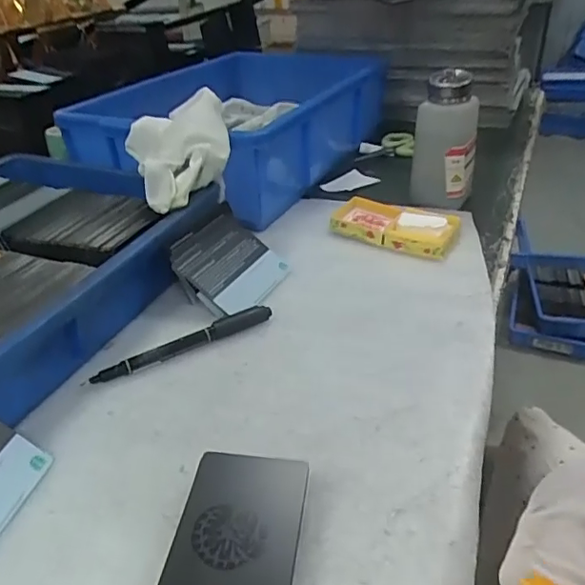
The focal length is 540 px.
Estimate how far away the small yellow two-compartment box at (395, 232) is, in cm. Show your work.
Edges: (331, 215), (456, 238)
True size parallel to the image plane ≈ 11.9 cm
Apparent size = √((456 − 331)² + (238 − 215)²) = 127 px
Depth = focal length × true size / apparent size = 540 × 11.9 / 127 = 50.6 cm
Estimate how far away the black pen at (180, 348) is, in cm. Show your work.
Edges: (89, 379), (271, 309)
True size parallel to the image plane ≈ 13.4 cm
Apparent size = √((271 − 89)² + (379 − 309)²) = 195 px
Depth = focal length × true size / apparent size = 540 × 13.4 / 195 = 37.1 cm
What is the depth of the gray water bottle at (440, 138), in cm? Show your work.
Edges: (452, 68), (439, 207)
True size parallel to the image plane ≈ 13.8 cm
Apparent size = √((452 − 439)² + (207 − 68)²) = 140 px
Depth = focal length × true size / apparent size = 540 × 13.8 / 140 = 53.2 cm
